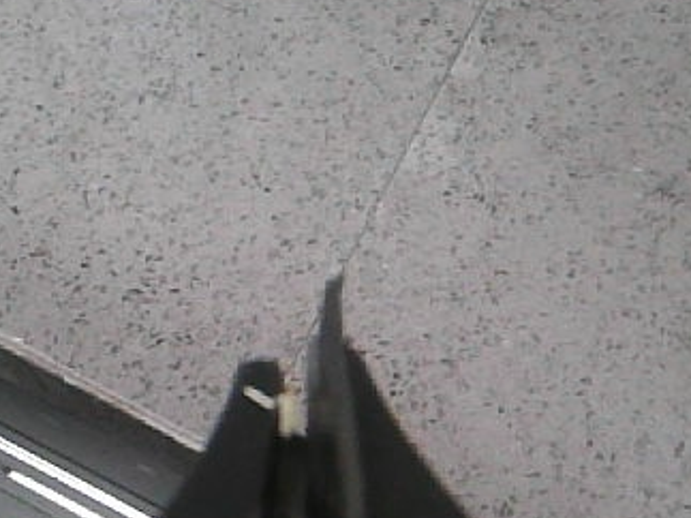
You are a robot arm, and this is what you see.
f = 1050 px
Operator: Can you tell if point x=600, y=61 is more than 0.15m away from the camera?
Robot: yes
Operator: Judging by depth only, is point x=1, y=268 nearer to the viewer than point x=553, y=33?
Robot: yes
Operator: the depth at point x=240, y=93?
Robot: 0.361m
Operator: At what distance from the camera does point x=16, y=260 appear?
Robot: 0.325m
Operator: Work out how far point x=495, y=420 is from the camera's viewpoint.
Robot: 0.321m
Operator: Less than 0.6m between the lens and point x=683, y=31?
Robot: yes
